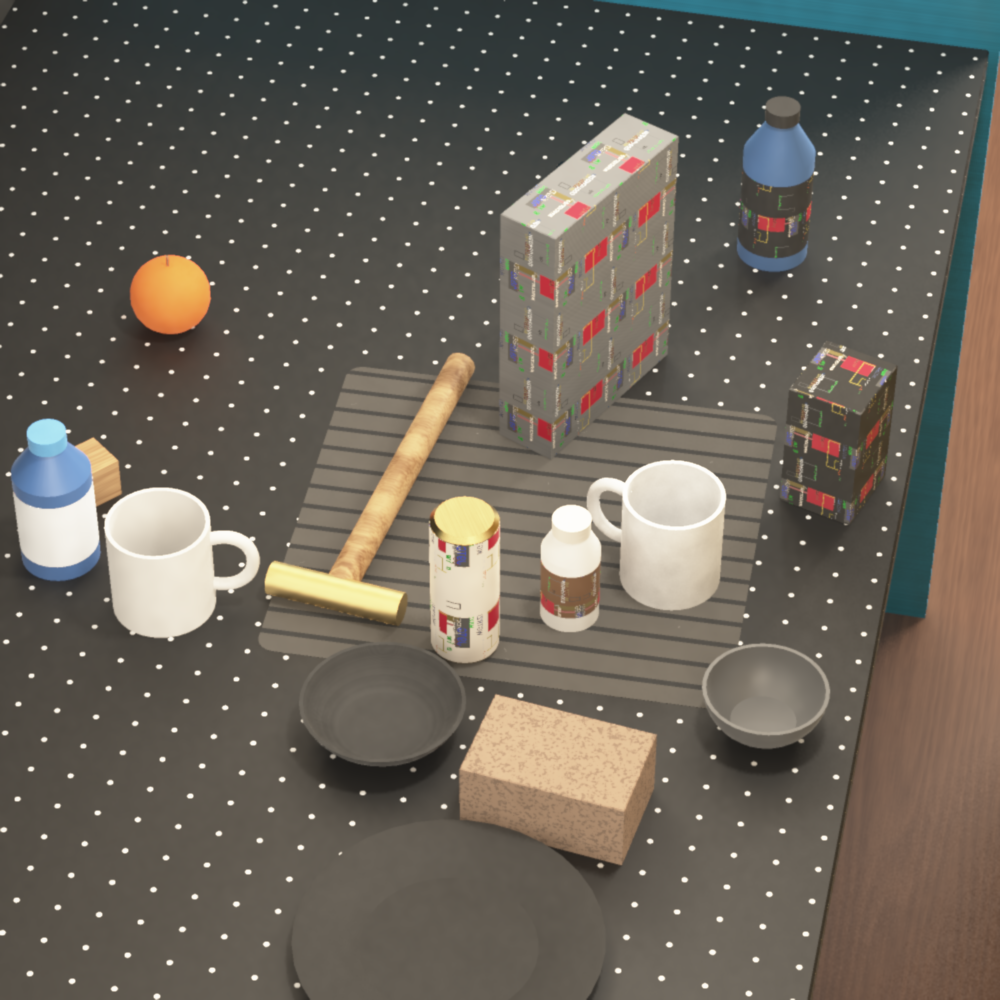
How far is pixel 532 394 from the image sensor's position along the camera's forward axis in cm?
261.1

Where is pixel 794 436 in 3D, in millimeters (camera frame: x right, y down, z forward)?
(236, -51, 2557)

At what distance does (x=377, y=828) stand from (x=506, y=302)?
1.536 feet

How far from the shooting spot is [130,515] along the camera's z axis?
2495 millimetres

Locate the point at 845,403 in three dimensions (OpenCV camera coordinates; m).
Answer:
(0.273, -0.076, 2.516)

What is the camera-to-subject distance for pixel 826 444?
8.348 feet

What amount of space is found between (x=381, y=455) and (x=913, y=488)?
3.273 ft

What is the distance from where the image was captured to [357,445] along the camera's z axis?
2657 mm

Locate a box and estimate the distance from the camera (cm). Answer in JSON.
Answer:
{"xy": [837, 432], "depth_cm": 253.1}

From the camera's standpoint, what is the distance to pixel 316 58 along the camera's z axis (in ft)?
10.082

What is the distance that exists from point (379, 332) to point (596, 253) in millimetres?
283

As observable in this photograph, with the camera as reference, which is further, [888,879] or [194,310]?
[888,879]

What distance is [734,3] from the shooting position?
311.6cm

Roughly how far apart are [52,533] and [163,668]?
14.3cm

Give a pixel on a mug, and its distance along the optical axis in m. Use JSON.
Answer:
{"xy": [167, 562], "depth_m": 2.437}

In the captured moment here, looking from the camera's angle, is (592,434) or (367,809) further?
(592,434)

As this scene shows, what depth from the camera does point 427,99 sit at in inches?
119.03

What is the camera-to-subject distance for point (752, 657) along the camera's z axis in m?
2.435
